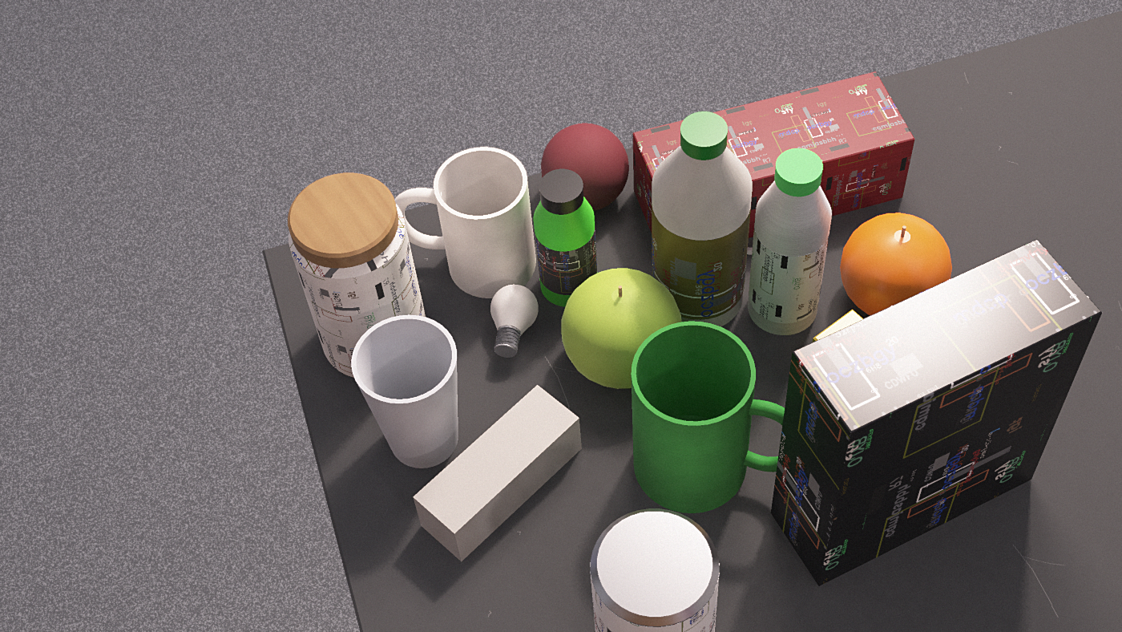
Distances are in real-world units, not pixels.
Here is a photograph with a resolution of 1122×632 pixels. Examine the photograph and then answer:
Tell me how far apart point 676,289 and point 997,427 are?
25.0 cm

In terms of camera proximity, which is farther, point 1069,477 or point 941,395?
point 1069,477

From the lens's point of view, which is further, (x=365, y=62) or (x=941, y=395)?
(x=365, y=62)

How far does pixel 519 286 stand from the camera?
106.7cm

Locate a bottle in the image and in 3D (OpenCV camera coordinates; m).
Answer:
[563,236], at (0.002, -0.055, 1.026)

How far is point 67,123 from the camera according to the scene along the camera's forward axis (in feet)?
8.097

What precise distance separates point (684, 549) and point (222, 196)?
1654 millimetres

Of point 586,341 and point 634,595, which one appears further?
point 586,341

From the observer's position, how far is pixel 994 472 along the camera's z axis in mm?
948

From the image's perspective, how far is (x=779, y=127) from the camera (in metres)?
1.092

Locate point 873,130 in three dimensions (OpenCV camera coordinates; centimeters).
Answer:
(22.8, -13.5, 108.6)

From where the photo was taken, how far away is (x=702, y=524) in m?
0.985

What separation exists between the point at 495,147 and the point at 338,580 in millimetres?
774

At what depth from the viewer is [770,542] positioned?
3.199 ft

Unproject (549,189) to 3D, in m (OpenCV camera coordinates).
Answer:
(-0.008, -0.086, 1.011)

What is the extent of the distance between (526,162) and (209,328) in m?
0.558

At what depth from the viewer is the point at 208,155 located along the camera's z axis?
241.0 cm

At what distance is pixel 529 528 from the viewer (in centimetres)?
99.0
